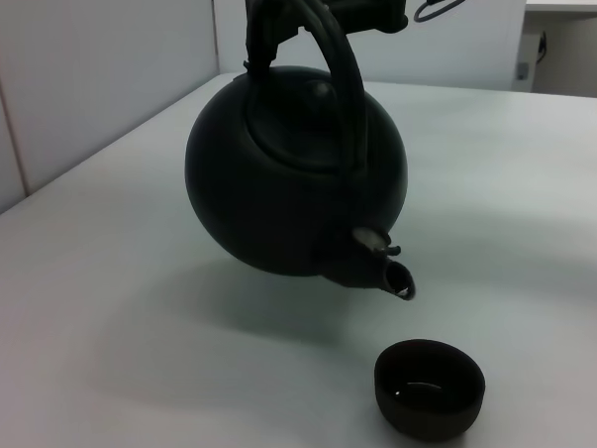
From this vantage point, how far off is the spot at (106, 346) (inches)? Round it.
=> 14in.
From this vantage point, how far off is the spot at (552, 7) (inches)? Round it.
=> 61in.
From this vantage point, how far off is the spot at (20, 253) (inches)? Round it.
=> 18in.
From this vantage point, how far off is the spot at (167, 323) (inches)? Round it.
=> 15in.
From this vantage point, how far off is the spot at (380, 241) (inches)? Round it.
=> 11in.
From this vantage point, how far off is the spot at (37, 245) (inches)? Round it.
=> 18in.
